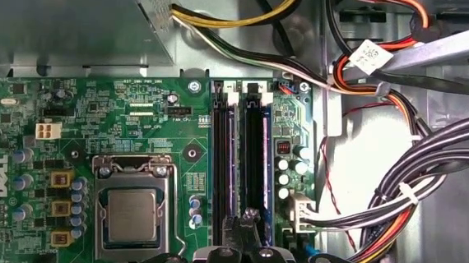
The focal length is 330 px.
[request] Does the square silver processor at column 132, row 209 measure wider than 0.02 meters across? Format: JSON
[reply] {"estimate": true}
